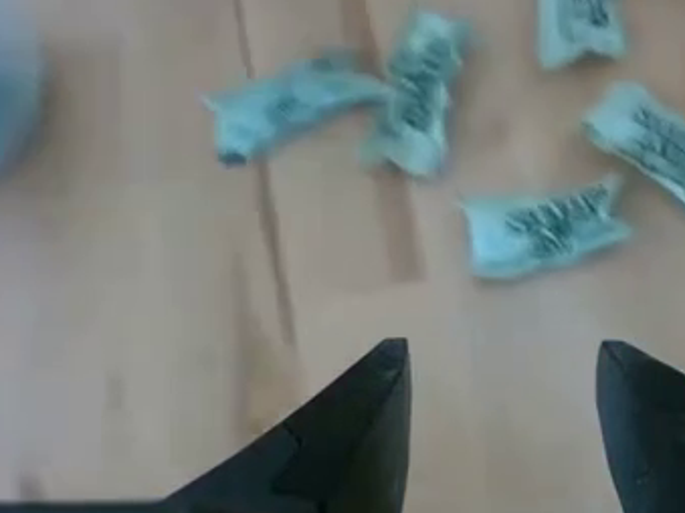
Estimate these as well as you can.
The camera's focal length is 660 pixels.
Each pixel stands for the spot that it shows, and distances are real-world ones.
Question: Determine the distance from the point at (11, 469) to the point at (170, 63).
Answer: The estimated distance from the point at (170, 63) to the point at (11, 469) is 138 mm.

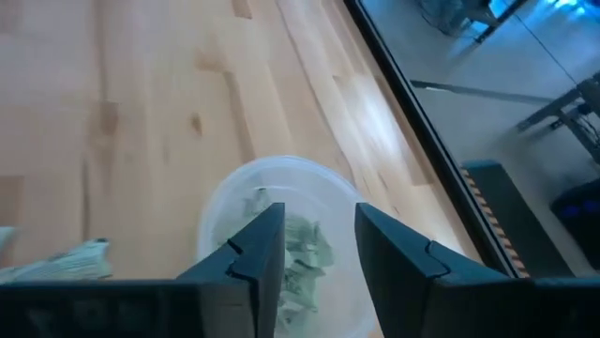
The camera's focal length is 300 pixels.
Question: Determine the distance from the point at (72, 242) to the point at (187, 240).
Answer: The estimated distance from the point at (187, 240) to the point at (72, 242) is 69 mm.

